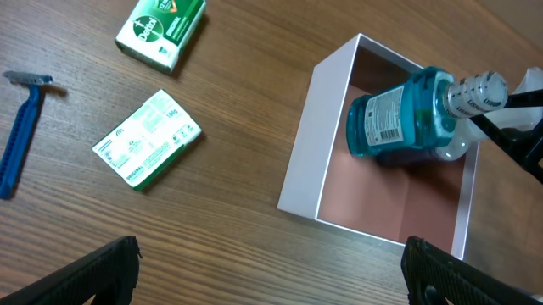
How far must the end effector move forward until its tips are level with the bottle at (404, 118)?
0.187 metres ahead.
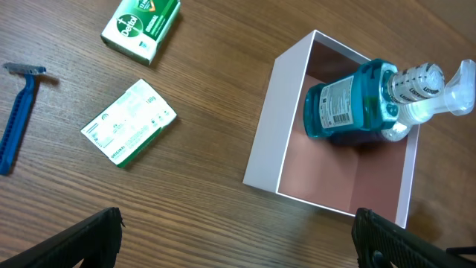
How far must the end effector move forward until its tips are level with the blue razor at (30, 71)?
0.173 metres ahead.
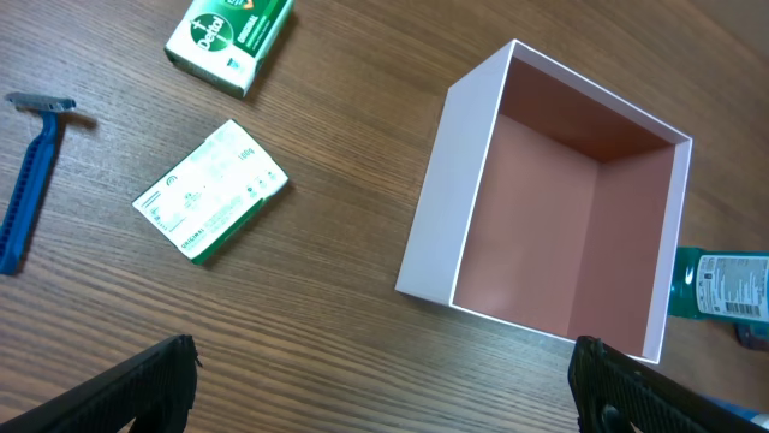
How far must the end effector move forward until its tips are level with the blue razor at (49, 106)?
0.168 metres ahead.
